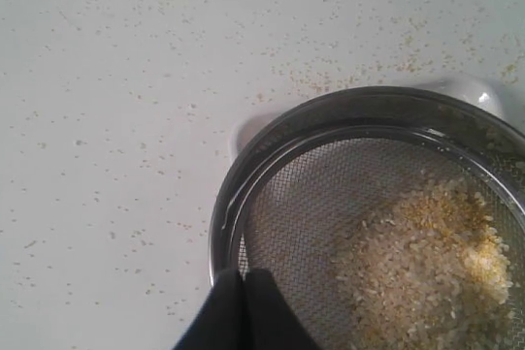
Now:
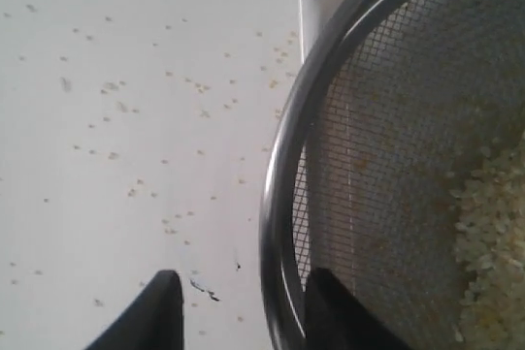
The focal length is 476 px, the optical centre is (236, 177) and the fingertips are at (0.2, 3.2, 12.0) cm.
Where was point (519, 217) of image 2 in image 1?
[369, 266]
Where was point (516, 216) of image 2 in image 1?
[368, 266]
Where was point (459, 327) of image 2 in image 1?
[353, 341]
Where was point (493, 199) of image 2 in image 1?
[354, 260]
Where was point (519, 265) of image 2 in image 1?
[375, 292]
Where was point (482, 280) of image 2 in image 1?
[359, 308]
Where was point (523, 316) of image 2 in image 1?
[387, 325]
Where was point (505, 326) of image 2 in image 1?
[380, 336]
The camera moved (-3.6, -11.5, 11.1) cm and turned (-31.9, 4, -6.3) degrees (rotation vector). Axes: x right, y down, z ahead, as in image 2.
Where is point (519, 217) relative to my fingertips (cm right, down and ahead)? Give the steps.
In image 1: (369, 266)
Lens distortion: small
Without the rotation = (369, 266) rotated by (31.9, -4, 6.3) degrees = (343, 6)
Disparity in y = 6 - 217 = -211 px
Pixels from centre = 6 - 177 = -171 px
Depth = (focal length × move down - pixels from centre × move ahead) / disparity = (476 × (-11.5) - (-171) × 11.1) / (-211) = (-5474 - (-1898.1)) / (-211) = -3575.9 / (-211) = 16.9 cm
Right of the camera = (x - centre x) × depth / focal length = (519 - 236) × 16.9 / 476 = 10.0 cm
Down from the camera = (y - centre y) × depth / focal length = (217 - 177) × 16.9 / 476 = 1.4 cm
From the fingertips = (right, down, depth) - fingertips = (10.0, 1.4, 16.9) - (0.2, 3.2, 12.0) = (9.8, -1.8, 4.9) cm
Between the fingers? no
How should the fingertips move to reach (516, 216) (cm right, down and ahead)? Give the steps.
In image 1: (368, 266)
Lens distortion: small
Without the rotation = (368, 266) rotated by (31.9, -4, 6.3) degrees = (342, 6)
Disparity in y = 6 - 216 = -210 px
Pixels from centre = 6 - 177 = -171 px
Depth = (focal length × move down - pixels from centre × move ahead) / disparity = (476 × (-11.5) - (-171) × 11.1) / (-210) = (-5474 - (-1898.1)) / (-210) = -3575.9 / (-210) = 17.0 cm
Right of the camera = (x - centre x) × depth / focal length = (516 - 236) × 17.0 / 476 = 10.0 cm
Down from the camera = (y - centre y) × depth / focal length = (216 - 177) × 17.0 / 476 = 1.4 cm
From the fingertips = (right, down, depth) - fingertips = (10.0, 1.4, 17.0) - (0.2, 3.2, 12.0) = (9.8, -1.8, 5.0) cm
Between the fingers? no
